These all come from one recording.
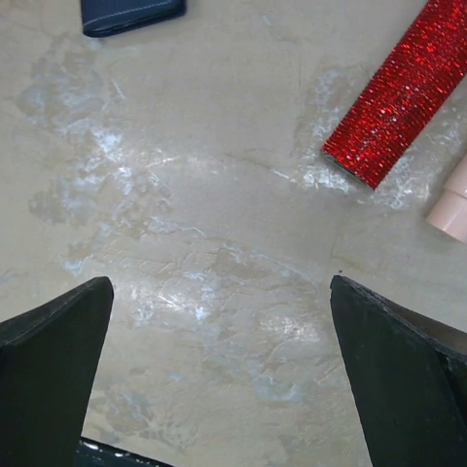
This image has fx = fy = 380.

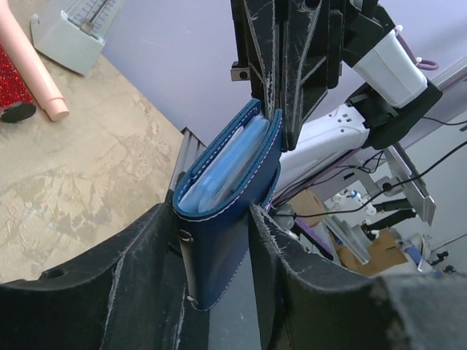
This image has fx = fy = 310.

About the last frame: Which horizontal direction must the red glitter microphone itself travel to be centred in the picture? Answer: right
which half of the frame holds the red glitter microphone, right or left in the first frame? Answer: right
